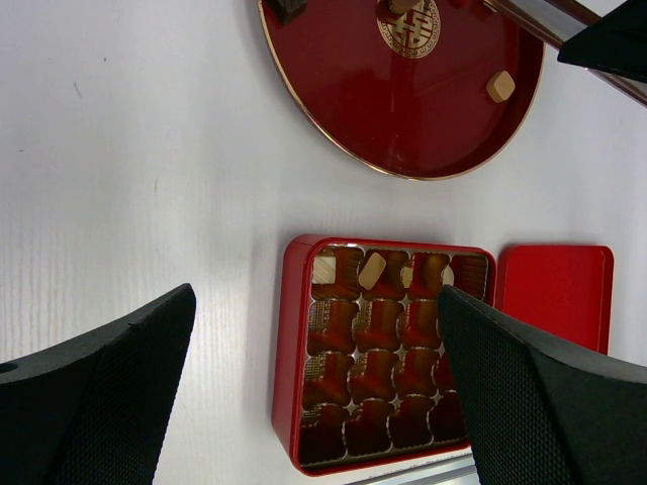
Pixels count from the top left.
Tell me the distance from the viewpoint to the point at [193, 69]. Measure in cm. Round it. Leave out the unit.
30
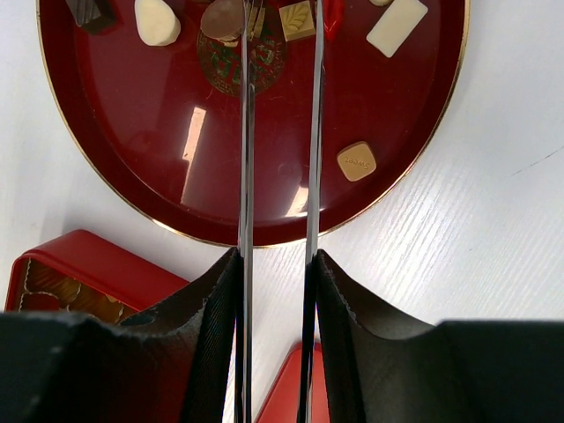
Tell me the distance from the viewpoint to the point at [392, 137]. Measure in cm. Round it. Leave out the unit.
25
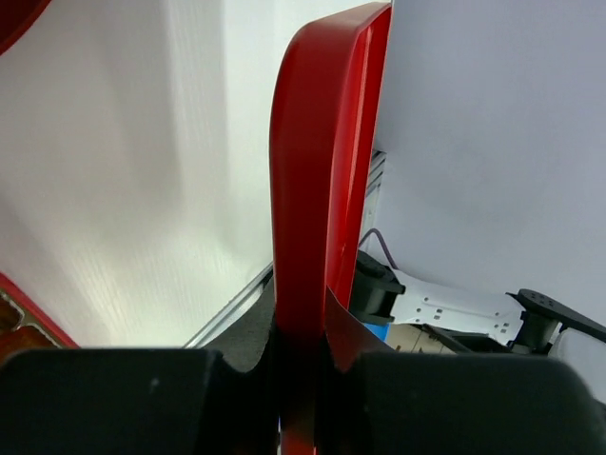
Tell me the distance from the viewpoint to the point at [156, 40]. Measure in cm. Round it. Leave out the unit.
23
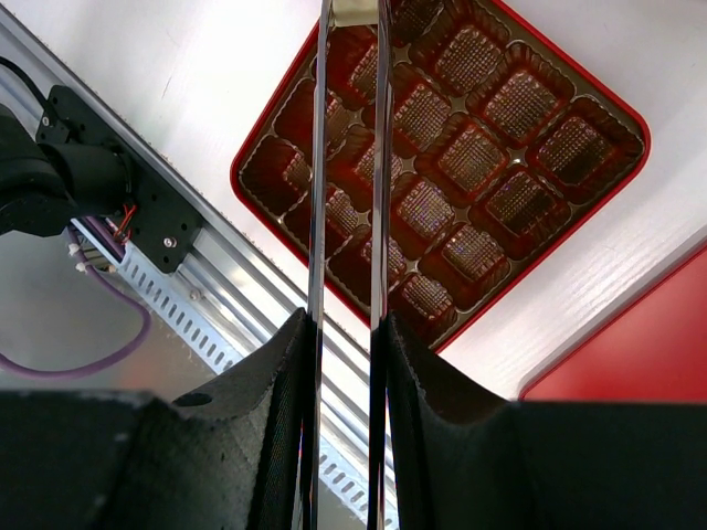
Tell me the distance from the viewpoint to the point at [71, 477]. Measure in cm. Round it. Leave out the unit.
3
